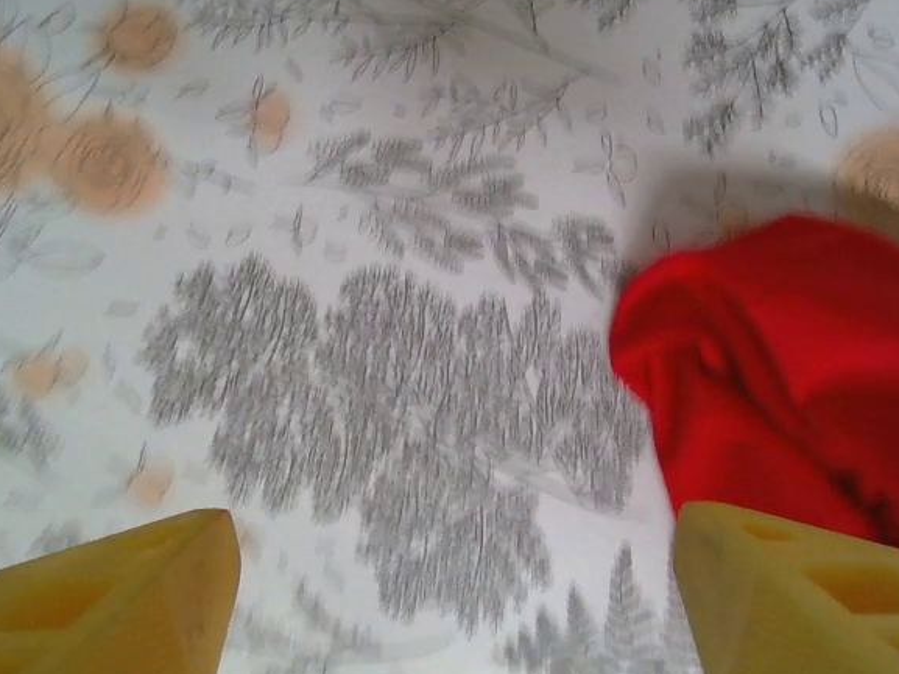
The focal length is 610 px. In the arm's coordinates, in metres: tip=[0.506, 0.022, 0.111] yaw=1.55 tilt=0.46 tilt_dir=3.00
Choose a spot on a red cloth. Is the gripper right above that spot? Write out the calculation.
Red cloth: at (776, 349)
Spot straight below the gripper: (435, 423)
Gap right in the picture ≈ 0.088 m
Gap up in the picture ≈ 0.024 m
Picture right, in the arm's axes = (cos(yaw), sin(yaw)) = (cos(1.55), sin(1.55)) = (0.021, 1.000)
Picture up, in the arm's axes = (-sin(yaw), cos(yaw)) = (-1.000, 0.021)
Move = gap right × picture right + gap up × picture up = 0.088 × (0.021, 1.000) + 0.024 × (-1.000, 0.021) = (-0.022, 0.089) m
New position = tip + move = (0.506, 0.022) + (-0.022, 0.089) = (0.484, 0.111) m
Length of the move = √((-0.022)² + 0.089²) = 0.092 m
Lined up (within 0.02 m)? 0.092 ≥ 0.02, so no
